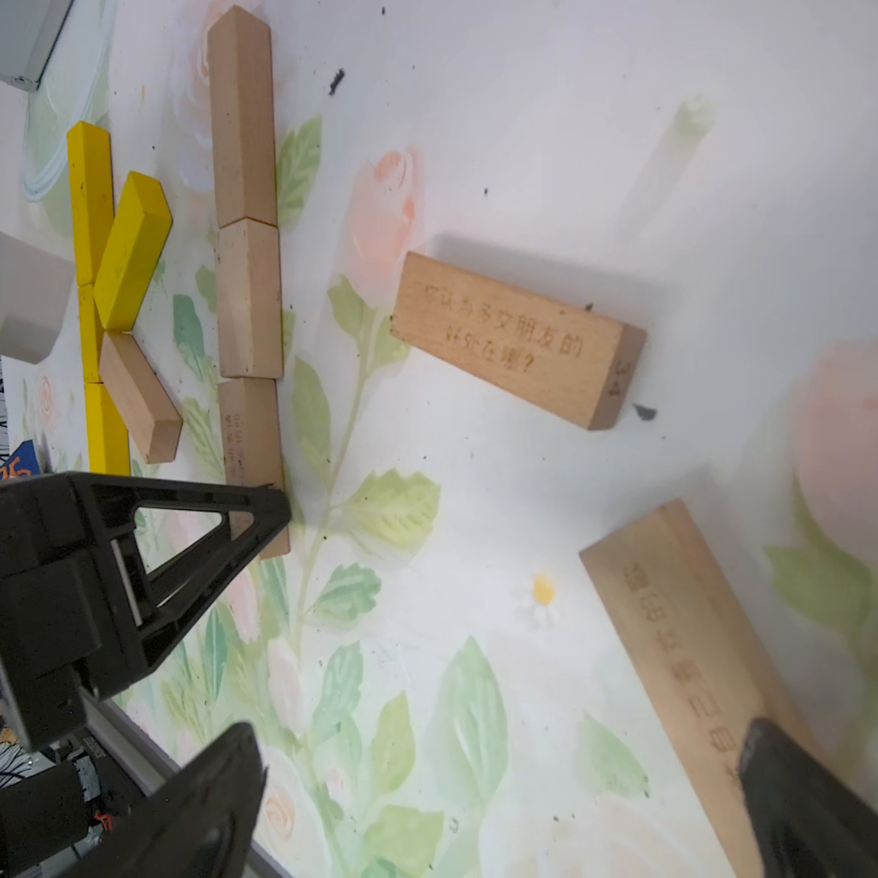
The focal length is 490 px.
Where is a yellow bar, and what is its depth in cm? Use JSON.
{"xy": [143, 214], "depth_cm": 26.4}
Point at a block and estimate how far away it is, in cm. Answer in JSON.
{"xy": [557, 355], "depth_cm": 12.2}
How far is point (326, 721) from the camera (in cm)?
22.2
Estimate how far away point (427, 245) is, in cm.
16.4
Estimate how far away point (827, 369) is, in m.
0.10
